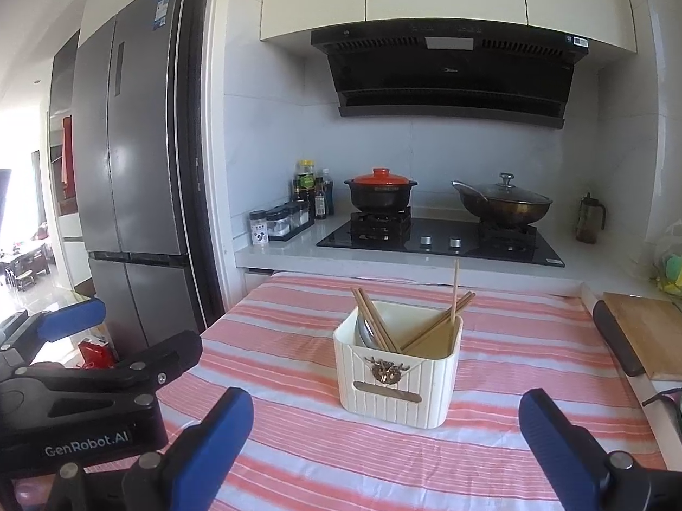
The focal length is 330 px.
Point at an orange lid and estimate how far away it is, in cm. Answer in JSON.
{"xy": [379, 177], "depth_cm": 107.4}
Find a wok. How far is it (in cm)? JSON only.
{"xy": [506, 204], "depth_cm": 91.6}
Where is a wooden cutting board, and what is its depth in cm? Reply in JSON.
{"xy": [660, 348], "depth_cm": 44.6}
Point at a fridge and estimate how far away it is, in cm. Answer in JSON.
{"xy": [126, 177], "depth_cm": 90.1}
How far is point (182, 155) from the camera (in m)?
0.794
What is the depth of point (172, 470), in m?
0.066
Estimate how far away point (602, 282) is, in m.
0.771
